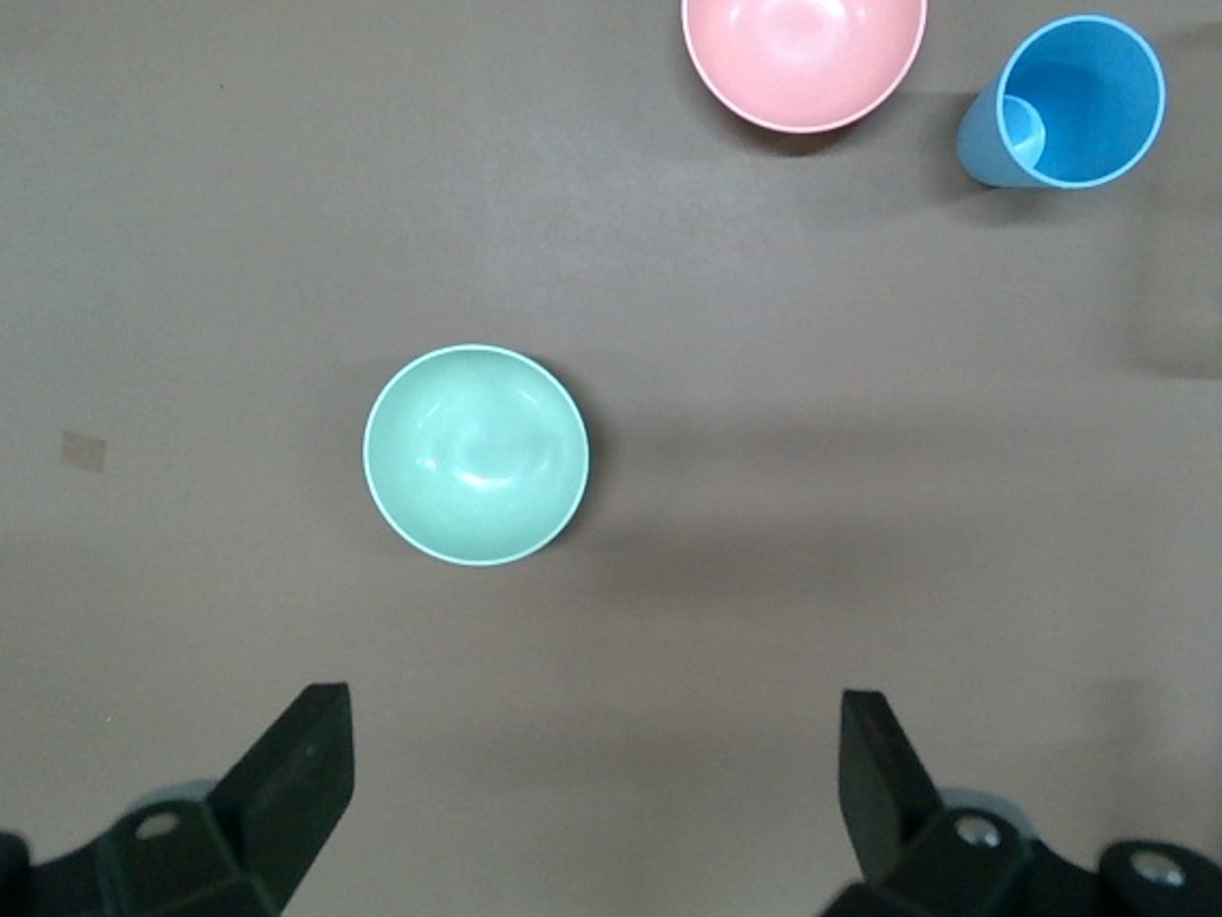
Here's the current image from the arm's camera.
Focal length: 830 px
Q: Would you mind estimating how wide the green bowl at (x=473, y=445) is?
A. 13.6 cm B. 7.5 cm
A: A. 13.6 cm
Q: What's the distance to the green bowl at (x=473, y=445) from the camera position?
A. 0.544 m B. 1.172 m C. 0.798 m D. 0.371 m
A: A. 0.544 m
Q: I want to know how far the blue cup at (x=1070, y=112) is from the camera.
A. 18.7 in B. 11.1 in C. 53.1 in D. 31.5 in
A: A. 18.7 in
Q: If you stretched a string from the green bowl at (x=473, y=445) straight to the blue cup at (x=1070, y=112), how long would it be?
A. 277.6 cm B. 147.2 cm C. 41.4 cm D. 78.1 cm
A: C. 41.4 cm
